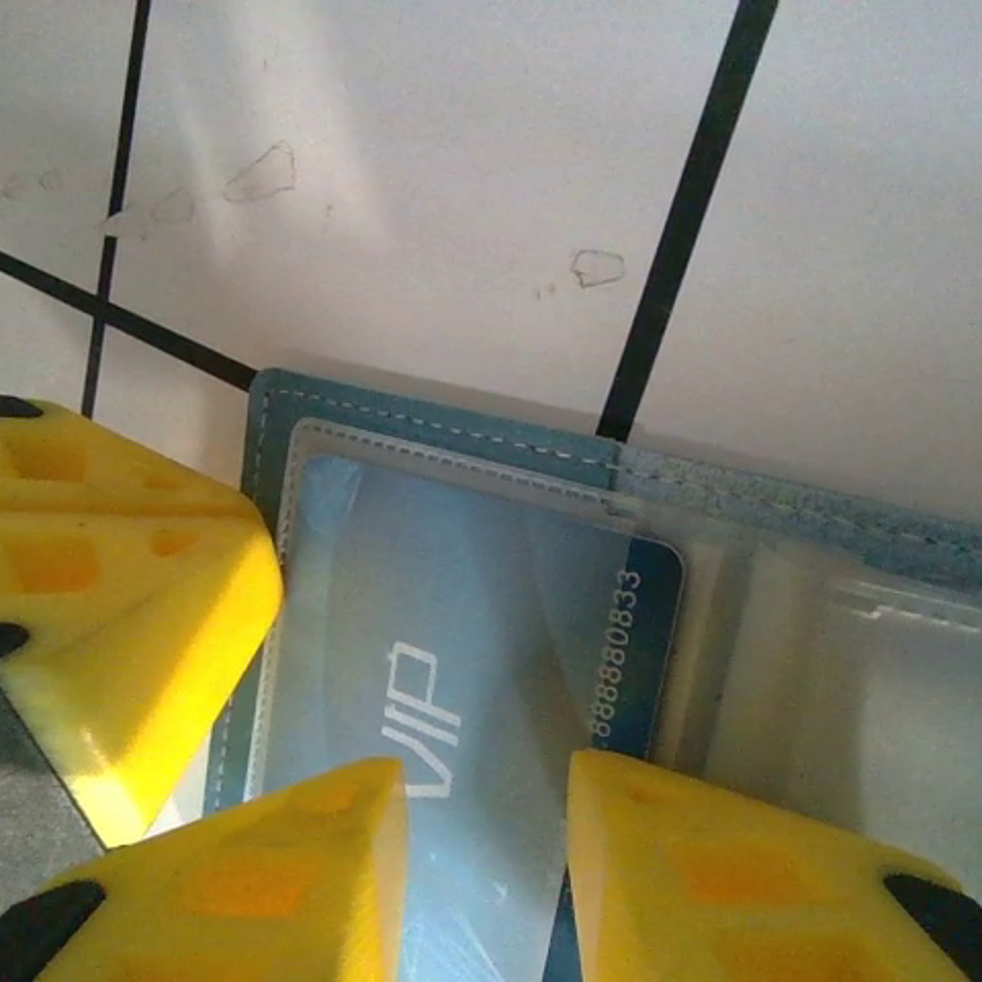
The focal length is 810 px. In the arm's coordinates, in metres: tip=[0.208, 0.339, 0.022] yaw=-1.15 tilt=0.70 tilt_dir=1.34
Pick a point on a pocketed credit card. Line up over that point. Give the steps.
Pocketed credit card: at (471, 635)
Spot straight below the gripper: (514, 778)
Gap right in the image: about -0.005 m
Gap up in the image: about 0.018 m
Image right, in the arm's axes = (cos(yaw), sin(yaw)) = (cos(-1.15), sin(-1.15)) = (0.408, -0.913)
Image up, in the arm's axes = (-sin(yaw), cos(yaw)) = (0.913, 0.408)
Move = gap right * image right + gap up * image up = -0.005 * (0.408, -0.913) + 0.018 * (0.913, 0.408) = (0.014, 0.012) m
New position = tip + move = (0.208, 0.339) + (0.014, 0.012) = (0.222, 0.351) m
Length of the move = sqrt(0.014^2 + 0.012^2) = 0.018 m
Lined up before the move (within 0.02 m)? 0.018 < 0.02, so yes
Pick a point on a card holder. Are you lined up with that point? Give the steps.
Card holder: at (903, 676)
Spot straight below the gripper: (514, 778)
Gap right in the image: about 0.042 m
Gap up in the image: about 0.017 m
Image right, in the arm's axes = (cos(yaw), sin(yaw)) = (cos(-1.15), sin(-1.15)) = (0.408, -0.913)
Image up, in the arm's axes = (-sin(yaw), cos(yaw)) = (0.913, 0.408)
Move = gap right * image right + gap up * image up = 0.042 * (0.408, -0.913) + 0.017 * (0.913, 0.408) = (0.033, -0.031) m
New position = tip + move = (0.208, 0.339) + (0.033, -0.031) = (0.241, 0.308) m
Length of the move = sqrt(0.033^2 + (-0.031)^2) = 0.045 m
Lined up (within 0.02 m)? 0.045 >= 0.02, so no
